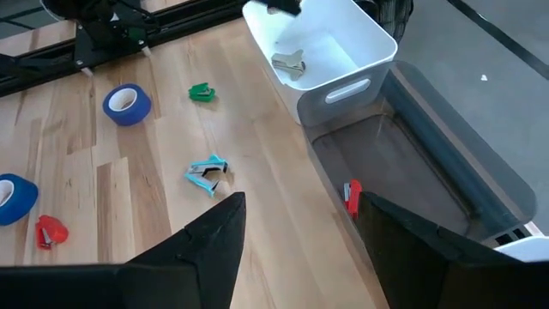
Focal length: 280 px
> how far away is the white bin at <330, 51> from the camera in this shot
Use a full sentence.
The white bin at <330, 51> is at a depth of 43.4 centimeters.
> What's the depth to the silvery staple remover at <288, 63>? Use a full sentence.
The range from the camera to the silvery staple remover at <288, 63> is 40.4 centimeters.
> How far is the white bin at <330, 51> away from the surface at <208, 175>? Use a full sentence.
The white bin at <330, 51> and the surface at <208, 175> sit about 26.8 centimeters from each other.
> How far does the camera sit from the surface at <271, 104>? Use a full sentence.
Relative to the camera, the surface at <271, 104> sits at a depth of 40.0 centimeters.
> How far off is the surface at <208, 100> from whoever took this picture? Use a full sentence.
The surface at <208, 100> is at a depth of 41.4 centimeters.
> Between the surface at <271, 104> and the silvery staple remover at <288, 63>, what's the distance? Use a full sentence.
The actual distance between the surface at <271, 104> and the silvery staple remover at <288, 63> is close to 6.6 centimeters.
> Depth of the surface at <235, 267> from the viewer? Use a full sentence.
The image puts the surface at <235, 267> at a depth of 8.8 centimeters.
